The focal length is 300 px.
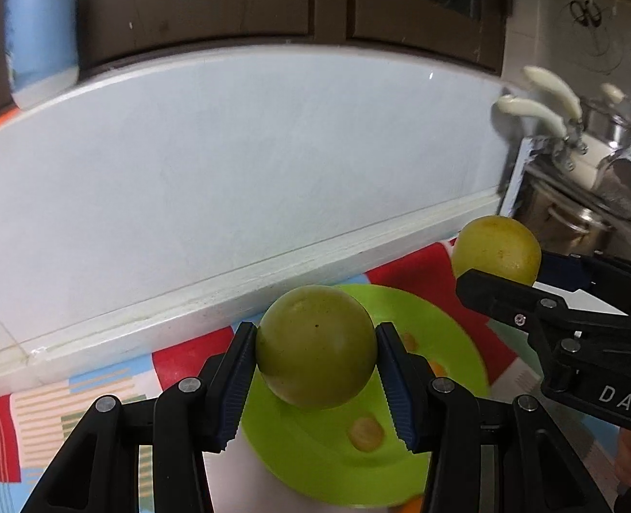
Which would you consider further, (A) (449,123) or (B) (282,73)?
(A) (449,123)

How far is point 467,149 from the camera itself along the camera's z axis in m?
0.349

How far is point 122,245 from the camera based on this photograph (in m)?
0.197

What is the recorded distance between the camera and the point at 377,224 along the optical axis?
1.113 feet

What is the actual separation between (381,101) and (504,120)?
27.1 cm

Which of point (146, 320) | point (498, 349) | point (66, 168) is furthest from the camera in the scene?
point (498, 349)

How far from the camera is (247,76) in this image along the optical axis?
0.176 m

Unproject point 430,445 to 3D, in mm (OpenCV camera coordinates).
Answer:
(30, 49, 62)

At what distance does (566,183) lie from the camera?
1.074 feet

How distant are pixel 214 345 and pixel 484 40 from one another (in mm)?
574

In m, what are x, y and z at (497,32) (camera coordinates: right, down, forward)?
(0.315, -0.386, 0.330)

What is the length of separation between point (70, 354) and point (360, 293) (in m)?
0.305

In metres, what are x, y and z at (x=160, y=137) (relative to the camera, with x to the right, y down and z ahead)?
(-0.106, -0.081, 0.171)

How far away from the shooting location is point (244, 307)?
0.916 feet

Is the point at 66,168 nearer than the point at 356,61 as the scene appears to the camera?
Yes

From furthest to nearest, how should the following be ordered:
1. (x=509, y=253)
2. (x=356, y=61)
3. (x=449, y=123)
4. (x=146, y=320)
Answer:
1. (x=449, y=123)
2. (x=146, y=320)
3. (x=356, y=61)
4. (x=509, y=253)

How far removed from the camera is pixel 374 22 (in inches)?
9.79

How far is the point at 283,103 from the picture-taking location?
0.202 m

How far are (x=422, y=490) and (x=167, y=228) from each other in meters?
0.275

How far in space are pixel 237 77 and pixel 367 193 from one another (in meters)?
0.179

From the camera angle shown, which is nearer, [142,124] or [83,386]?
[142,124]

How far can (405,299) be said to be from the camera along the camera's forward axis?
29.9 centimetres
